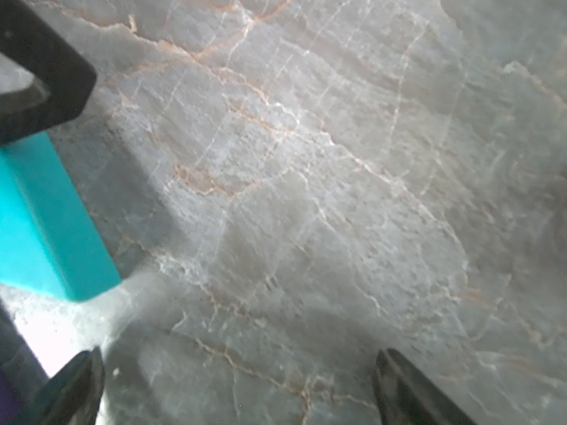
What planar move lines the claw up with the teal wedge, no forward motion?
A: 6.1 cm to the left, 4.2 cm down
B: 6.1 cm to the right, 4.2 cm down
C: 6.1 cm to the right, 4.2 cm up
D: 6.1 cm to the left, 4.2 cm up
Answer: D: 6.1 cm to the left, 4.2 cm up
How far does the arm still need to advance before the fingertips are even with the teal wedge?
Answer: 1.0 cm
